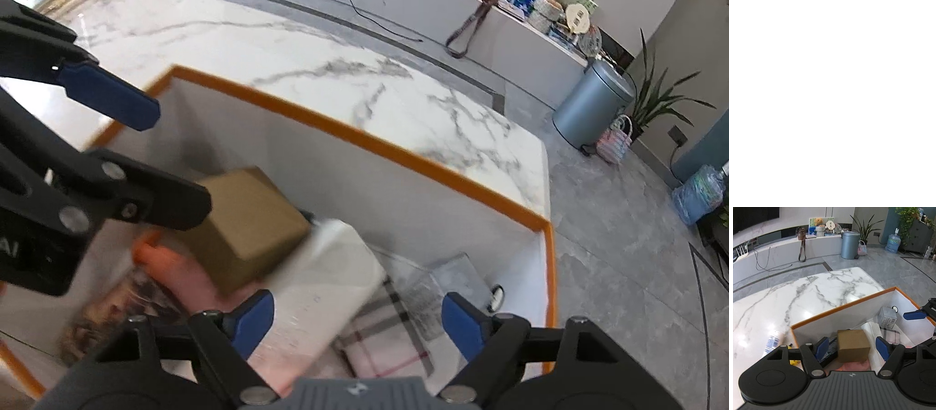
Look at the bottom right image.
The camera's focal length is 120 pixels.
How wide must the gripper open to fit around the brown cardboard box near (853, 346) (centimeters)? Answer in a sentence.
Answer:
In reality, the brown cardboard box near (853, 346) is 6.1 cm wide.
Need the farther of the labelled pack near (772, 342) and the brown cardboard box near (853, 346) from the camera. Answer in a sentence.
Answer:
Between the brown cardboard box near (853, 346) and the labelled pack near (772, 342), the one that lies farther from the camera is the labelled pack.
